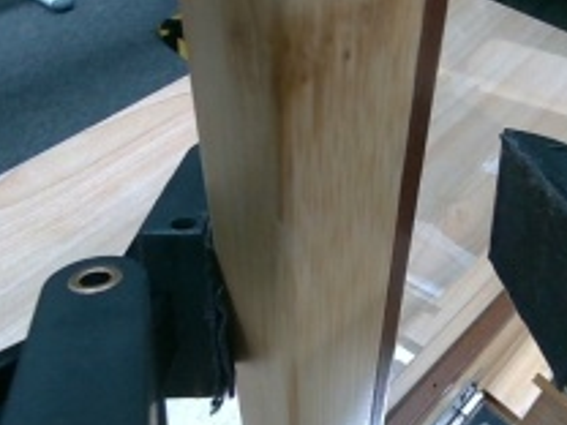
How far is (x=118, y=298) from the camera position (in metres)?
0.07

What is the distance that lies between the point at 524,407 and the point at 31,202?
237 millimetres

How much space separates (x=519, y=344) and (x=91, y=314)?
0.13m

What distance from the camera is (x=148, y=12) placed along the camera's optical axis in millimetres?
1657

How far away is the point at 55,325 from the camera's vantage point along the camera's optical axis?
0.226 ft

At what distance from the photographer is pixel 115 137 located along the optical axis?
32.9 cm

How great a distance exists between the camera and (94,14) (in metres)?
1.62

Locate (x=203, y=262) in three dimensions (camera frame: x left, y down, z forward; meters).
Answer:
(0.010, 0.007, 0.080)

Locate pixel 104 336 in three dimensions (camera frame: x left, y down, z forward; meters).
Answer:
(0.019, 0.013, 0.067)

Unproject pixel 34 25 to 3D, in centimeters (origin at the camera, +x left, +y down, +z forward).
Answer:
(63.9, -48.3, 156.8)

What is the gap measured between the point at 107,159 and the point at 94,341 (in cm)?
26.3

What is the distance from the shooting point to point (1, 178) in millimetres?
303

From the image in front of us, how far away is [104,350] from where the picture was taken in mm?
65

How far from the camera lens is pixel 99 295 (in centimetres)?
7.3

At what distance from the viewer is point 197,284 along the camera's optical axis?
0.08 meters
